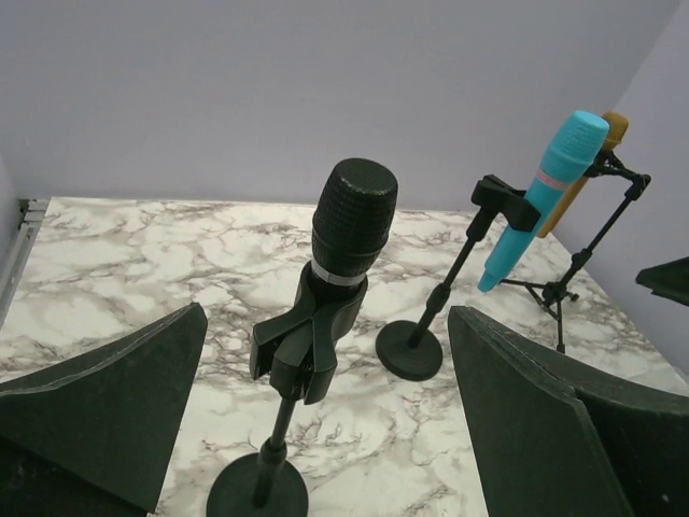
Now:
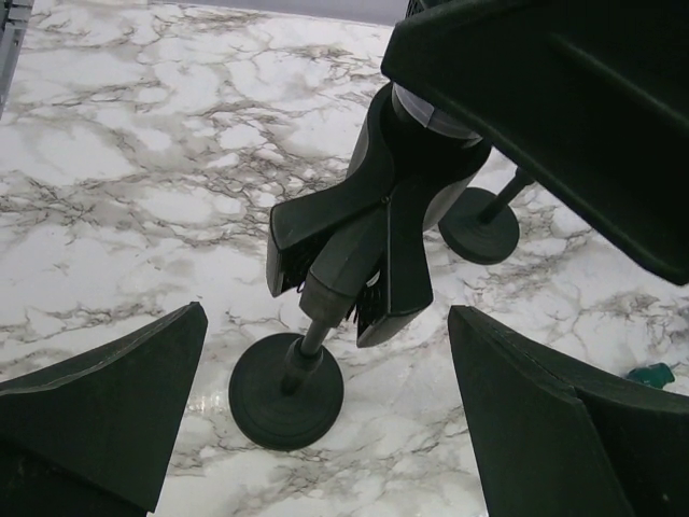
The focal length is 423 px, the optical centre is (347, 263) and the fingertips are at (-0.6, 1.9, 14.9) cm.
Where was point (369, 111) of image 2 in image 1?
[302, 271]
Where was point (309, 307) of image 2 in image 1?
[275, 380]
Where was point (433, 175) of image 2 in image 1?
[335, 303]
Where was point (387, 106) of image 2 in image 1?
[310, 269]
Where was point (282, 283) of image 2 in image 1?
[259, 372]
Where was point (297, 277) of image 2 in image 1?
[267, 366]
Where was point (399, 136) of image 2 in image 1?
[319, 286]
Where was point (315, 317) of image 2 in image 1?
[282, 385]
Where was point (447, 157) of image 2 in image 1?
[342, 294]
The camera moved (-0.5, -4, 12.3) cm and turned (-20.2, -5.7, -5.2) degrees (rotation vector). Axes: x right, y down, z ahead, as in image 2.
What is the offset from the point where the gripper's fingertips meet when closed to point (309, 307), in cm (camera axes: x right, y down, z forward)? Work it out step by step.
In image 1: (275, 380)
Lens distortion: small
With the camera's turn undone = (275, 380) rotated by (20.2, 5.7, 5.2) degrees = (316, 223)
Disparity in y = 223 - 307 = -84 px
Pixels from centre = 223 - 263 = -40 px
Depth = (focal length · move down - pixels from centre · move ahead) / disparity = (423 · (-4) - (-40) · 12.3) / (-84) = (-1692 - (-492)) / (-84) = -1200 / (-84) = 14.3 cm
Right of the camera = (x - centre x) · depth / focal length = (309 - 347) · 14.3 / 423 = -1.3 cm
Down from the camera = (y - centre y) · depth / focal length = (307 - 263) · 14.3 / 423 = 1.5 cm
Offset = (right, down, depth) - fingertips = (-1.3, 1.5, 14.3) - (-0.6, 1.9, 14.9) = (-0.7, -0.4, -0.6) cm
If I closed now, would that point be between the fingertips? yes
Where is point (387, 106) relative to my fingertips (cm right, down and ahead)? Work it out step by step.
In image 1: (310, 269)
Lens distortion: small, but the parallax is too slight for a reliable depth
Estimated depth ≈ 14.1 cm
Right of the camera = (x - centre x) · depth / focal length = (387 - 347) · 14.1 / 423 = 1.3 cm
Down from the camera = (y - centre y) · depth / focal length = (106 - 263) · 14.1 / 423 = -5.2 cm
Offset = (right, down, depth) - fingertips = (1.3, -5.2, 14.1) - (-0.6, 1.9, 14.9) = (1.9, -7.1, -0.8) cm
If I closed now, would that point be between the fingertips? no
